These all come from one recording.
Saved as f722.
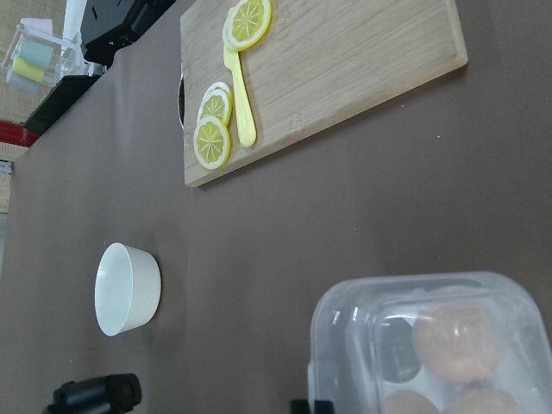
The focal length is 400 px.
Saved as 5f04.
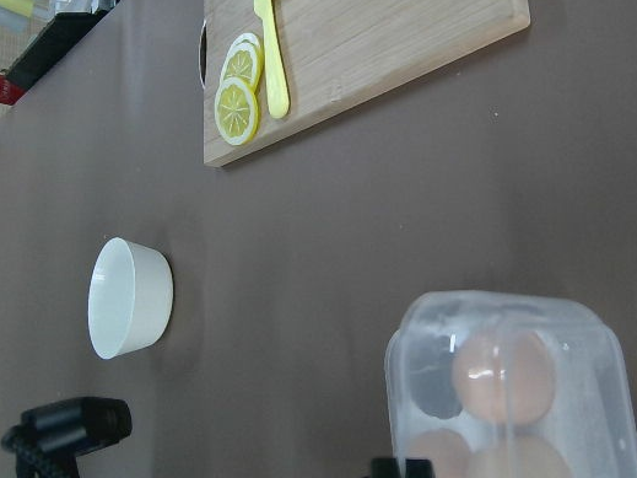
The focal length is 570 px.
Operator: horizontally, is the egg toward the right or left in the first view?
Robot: right
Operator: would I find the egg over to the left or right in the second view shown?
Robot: right
